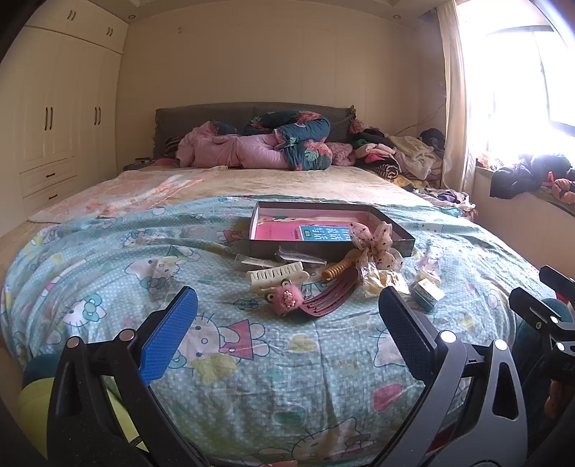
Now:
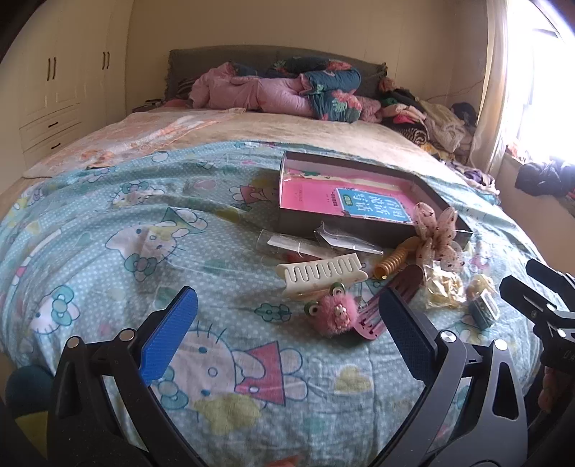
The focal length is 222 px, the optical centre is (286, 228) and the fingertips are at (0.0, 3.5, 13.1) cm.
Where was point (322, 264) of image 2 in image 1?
[275, 269]
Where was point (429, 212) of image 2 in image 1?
[362, 228]
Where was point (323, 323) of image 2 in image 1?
[277, 304]
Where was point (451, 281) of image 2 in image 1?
[389, 276]
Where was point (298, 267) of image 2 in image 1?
[260, 272]
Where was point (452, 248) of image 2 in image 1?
[390, 253]
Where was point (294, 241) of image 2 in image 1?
[260, 260]
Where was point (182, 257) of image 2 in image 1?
[183, 275]
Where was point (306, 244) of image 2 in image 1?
[268, 261]
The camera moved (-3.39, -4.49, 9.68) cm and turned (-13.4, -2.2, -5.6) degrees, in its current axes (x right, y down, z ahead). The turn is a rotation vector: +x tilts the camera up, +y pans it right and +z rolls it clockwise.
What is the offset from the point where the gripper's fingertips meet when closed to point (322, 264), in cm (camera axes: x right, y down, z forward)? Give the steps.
In image 1: (275, 269)
Lens distortion: small
Without the rotation = (275, 269) rotated by (13.4, 2.2, 5.6) degrees = (282, 216)
Parallax in y = 216 - 264 = -48 px
Pixels from centre = 216 - 228 = -12 px
Depth = (focal length * move down - pixels from centre * move ahead) / parallax = (222 * (-4.49) - (-12) * 9.68) / (-48) = (-996.78 - (-116.16)) / (-48) = -880.62 / (-48) = 18.3 cm
Right of the camera = (x - centre x) * depth / focal length = (322 - 286) * 18.3 / 222 = 3.0 cm
Down from the camera = (y - centre y) * depth / focal length = (264 - 228) * 18.3 / 222 = 3.0 cm
Offset = (right, down, depth) - fingertips = (3.0, 3.0, 18.3) - (0.0, 3.5, 13.1) = (3.0, -0.5, 5.2) cm
If I closed now, would that point be between the fingertips? no
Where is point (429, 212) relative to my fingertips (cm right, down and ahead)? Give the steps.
In image 1: (362, 228)
Lens distortion: too large to triangulate
Depth ~ 22.0 cm
Right of the camera ~ 16.6 cm
Down from the camera ~ -1.9 cm
Offset = (right, down, depth) - fingertips = (16.6, -1.9, 22.0) - (0.0, 3.5, 13.1) = (16.6, -5.4, 8.9) cm
If I closed now, would that point be between the fingertips? no
